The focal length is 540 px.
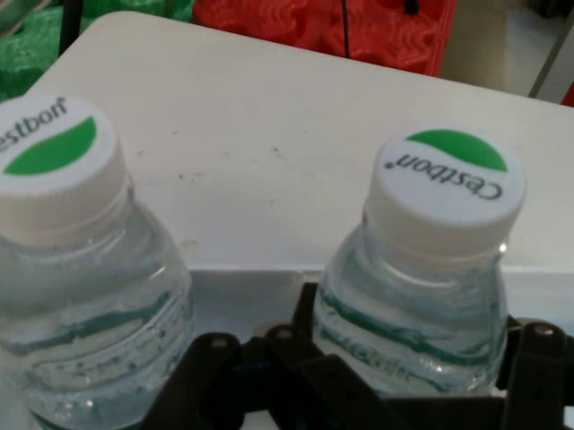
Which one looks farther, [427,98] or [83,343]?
[427,98]

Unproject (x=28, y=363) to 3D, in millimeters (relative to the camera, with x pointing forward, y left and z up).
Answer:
(143, 68, -39)

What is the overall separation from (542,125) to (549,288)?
0.215 meters

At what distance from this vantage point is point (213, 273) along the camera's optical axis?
0.239 metres

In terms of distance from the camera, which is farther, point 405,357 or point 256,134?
point 256,134

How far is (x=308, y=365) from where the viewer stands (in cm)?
11.3

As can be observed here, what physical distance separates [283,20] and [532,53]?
1131 mm

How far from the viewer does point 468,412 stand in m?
0.107

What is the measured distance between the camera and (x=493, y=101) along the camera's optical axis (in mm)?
454

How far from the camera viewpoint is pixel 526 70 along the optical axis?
143.6 cm

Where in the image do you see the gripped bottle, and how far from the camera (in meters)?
(421, 286), 0.137 meters

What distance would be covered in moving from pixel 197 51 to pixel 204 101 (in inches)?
2.60

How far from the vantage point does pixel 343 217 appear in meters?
0.363

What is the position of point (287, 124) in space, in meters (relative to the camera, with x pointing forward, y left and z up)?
(0.420, 0.000, 0.069)

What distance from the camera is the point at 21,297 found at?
13.3cm

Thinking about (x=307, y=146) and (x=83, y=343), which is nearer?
(x=83, y=343)

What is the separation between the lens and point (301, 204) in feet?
1.207

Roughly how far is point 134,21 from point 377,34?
0.255m
